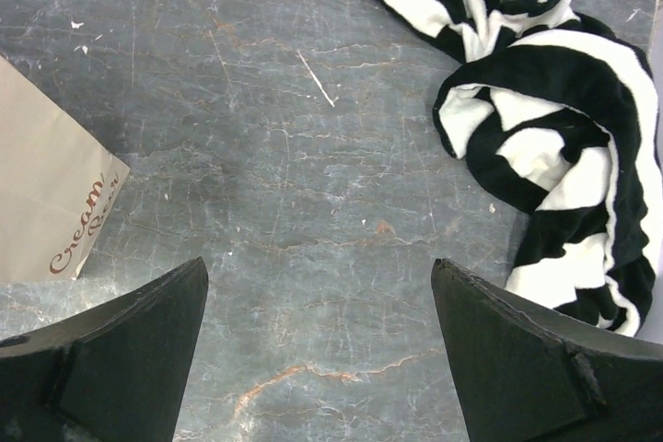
| forward gap from fingertips along the approach axis to the paper bag at <30, 179> | 8.5 centimeters |
| the paper bag at <30, 179> side-to-side offset from the jaws | left 17.1 centimeters |
